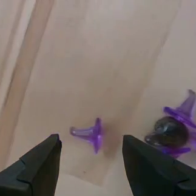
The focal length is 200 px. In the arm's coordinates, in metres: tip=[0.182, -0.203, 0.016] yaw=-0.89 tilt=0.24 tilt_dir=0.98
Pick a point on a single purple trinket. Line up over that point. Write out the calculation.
Single purple trinket: at (87, 131)
Where the gripper would land: (93, 134)
Offset right in the picture: about -0.004 m
Offset up in the picture: about 0.001 m
Picture right, in the arm's axes = (cos(yaw), sin(yaw)) = (cos(-0.89), sin(-0.89)) = (0.629, -0.777)
Picture up, in the arm's axes = (-sin(yaw), cos(yaw)) = (0.777, 0.629)
Move = offset right * picture right + offset up * picture up = -0.004 * (0.629, -0.777) + 0.001 * (0.777, 0.629) = (-0.002, 0.004) m
Target = tip + move = (0.182, -0.203) + (-0.002, 0.004) = (0.180, -0.199) m
Length of the move = sqrt((-0.002)^2 + 0.004^2) = 0.004 m
Lined up to begin with (within 0.02 m)? 0.004 < 0.02, so yes
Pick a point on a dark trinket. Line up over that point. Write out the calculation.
Dark trinket: at (170, 128)
Where the gripper would land: (93, 134)
Offset right in the picture: about 0.048 m
Offset up in the picture: about 0.006 m
Picture right, in the arm's axes = (cos(yaw), sin(yaw)) = (cos(-0.89), sin(-0.89)) = (0.629, -0.777)
Picture up, in the arm's axes = (-sin(yaw), cos(yaw)) = (0.777, 0.629)
Move = offset right * picture right + offset up * picture up = 0.048 * (0.629, -0.777) + 0.006 * (0.777, 0.629) = (0.035, -0.034) m
Target = tip + move = (0.182, -0.203) + (0.035, -0.034) = (0.217, -0.237) m
Length of the move = sqrt(0.035^2 + (-0.034)^2) = 0.049 m
Lined up to begin with (within 0.02 m)? 0.049 >= 0.02, so no
